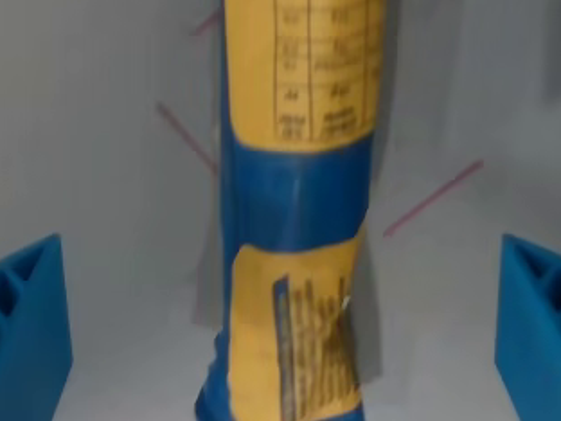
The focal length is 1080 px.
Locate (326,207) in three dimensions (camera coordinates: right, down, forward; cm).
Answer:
(0.9, -0.1, 22.1)

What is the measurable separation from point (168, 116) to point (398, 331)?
0.256 ft

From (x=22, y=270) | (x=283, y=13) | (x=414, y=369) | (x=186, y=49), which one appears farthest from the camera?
(x=414, y=369)

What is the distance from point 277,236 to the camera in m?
0.222

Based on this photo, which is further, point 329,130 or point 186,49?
point 186,49

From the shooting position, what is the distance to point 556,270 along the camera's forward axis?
0.137 meters

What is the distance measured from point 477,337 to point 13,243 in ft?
0.378

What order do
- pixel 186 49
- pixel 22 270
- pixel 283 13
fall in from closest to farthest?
pixel 22 270 < pixel 283 13 < pixel 186 49

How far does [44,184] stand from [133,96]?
3.0 cm

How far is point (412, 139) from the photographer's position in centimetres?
25.1

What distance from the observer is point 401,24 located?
0.790 ft

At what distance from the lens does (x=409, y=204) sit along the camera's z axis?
0.256 meters

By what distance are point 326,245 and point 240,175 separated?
23 mm

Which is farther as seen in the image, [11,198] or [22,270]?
[11,198]

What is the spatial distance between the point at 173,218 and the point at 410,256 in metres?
0.058

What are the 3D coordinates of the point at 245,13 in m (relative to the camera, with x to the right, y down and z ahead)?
(-0.007, -0.038, 0.209)

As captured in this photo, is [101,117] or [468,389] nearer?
[101,117]

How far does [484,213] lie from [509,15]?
47mm

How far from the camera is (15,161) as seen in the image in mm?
250

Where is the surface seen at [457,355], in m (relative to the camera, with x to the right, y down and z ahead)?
(0.044, 0.036, 0.271)

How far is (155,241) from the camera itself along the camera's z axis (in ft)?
0.846

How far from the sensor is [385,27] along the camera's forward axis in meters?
0.241

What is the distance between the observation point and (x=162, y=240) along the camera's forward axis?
10.15 inches
